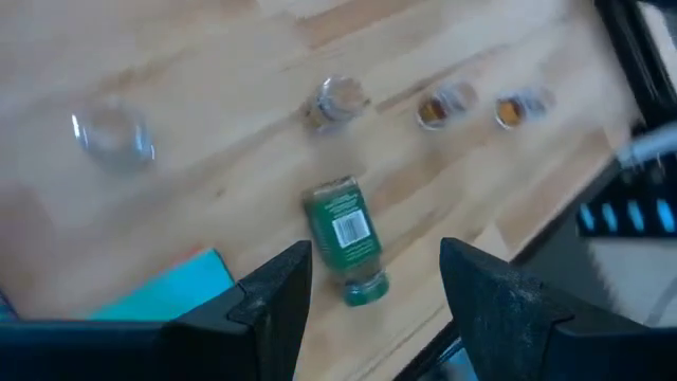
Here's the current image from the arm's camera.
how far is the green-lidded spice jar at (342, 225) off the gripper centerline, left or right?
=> 0.009 metres to the left
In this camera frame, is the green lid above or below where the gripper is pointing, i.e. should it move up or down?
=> down
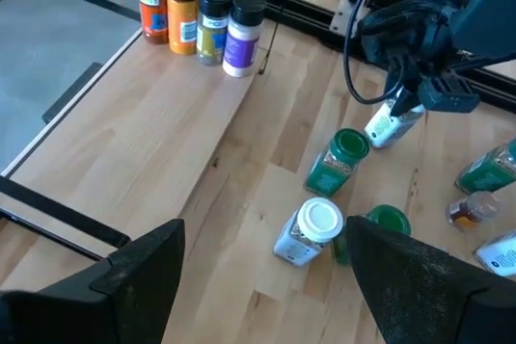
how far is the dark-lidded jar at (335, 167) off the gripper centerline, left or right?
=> 0.115 metres to the right
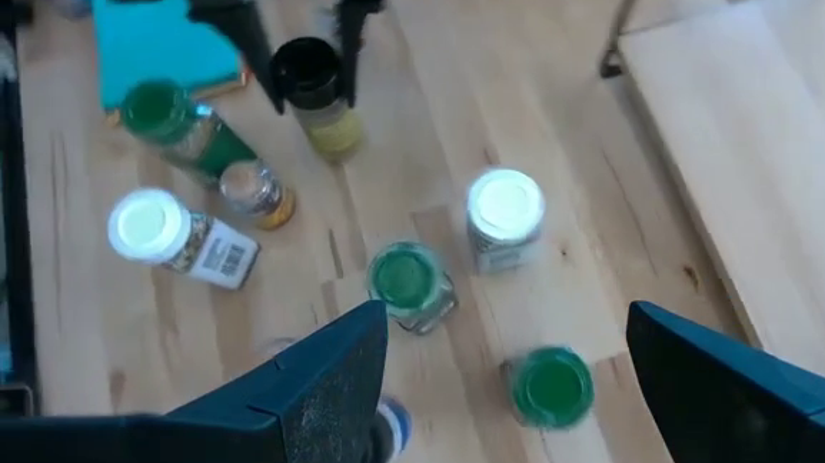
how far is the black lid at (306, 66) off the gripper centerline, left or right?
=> 0.116 metres to the left
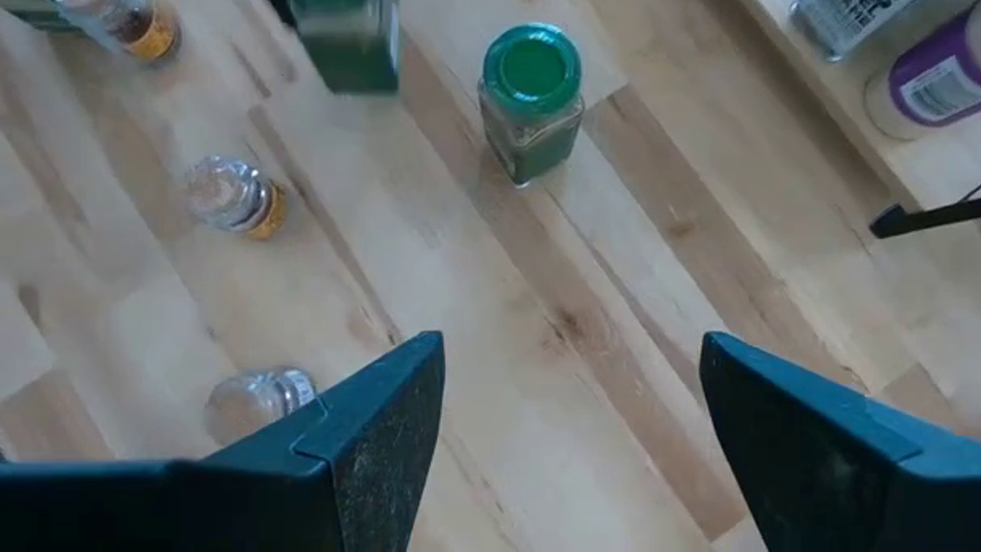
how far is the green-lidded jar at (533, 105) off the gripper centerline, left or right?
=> 0.008 metres to the left
